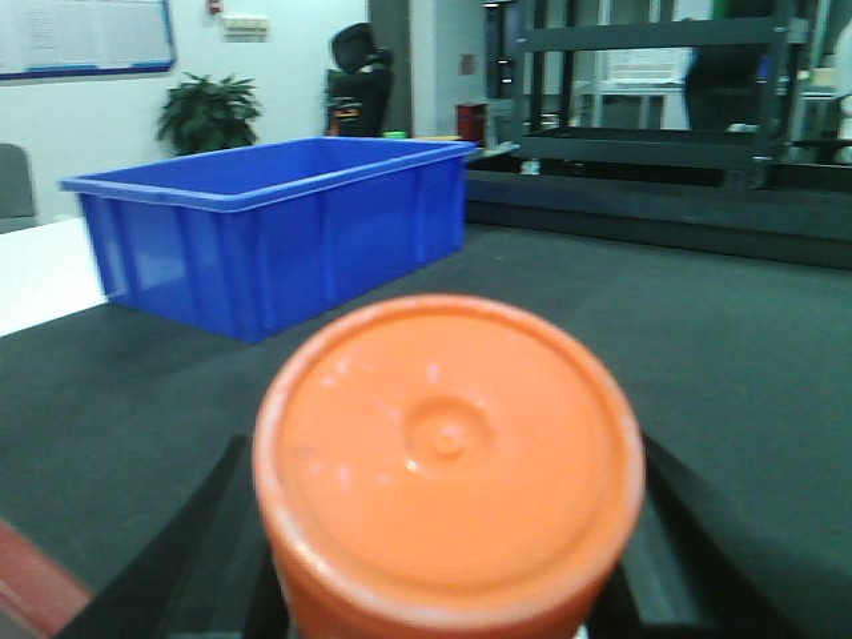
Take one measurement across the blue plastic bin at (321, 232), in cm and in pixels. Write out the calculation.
Physical size ≈ 51.3 cm
Edges: (99, 268), (462, 210)
Size in pixels = sqrt((462 - 99)^2 + (268 - 210)^2) = 368 px
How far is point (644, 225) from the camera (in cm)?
105.0
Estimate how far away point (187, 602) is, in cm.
7.6
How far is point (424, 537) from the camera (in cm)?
7.7
